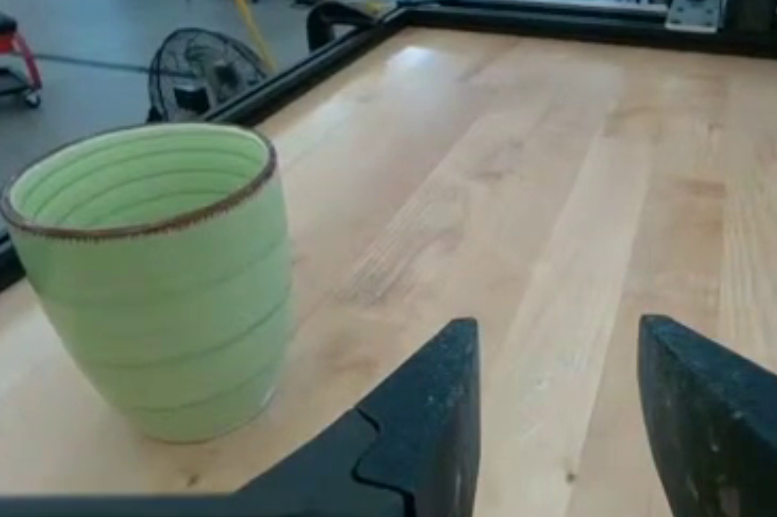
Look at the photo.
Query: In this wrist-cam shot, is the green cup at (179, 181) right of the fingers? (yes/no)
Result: No
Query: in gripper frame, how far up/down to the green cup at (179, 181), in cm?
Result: Down 2.5 centimetres
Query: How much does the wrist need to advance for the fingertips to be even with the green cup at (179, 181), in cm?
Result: ~16.7 centimetres
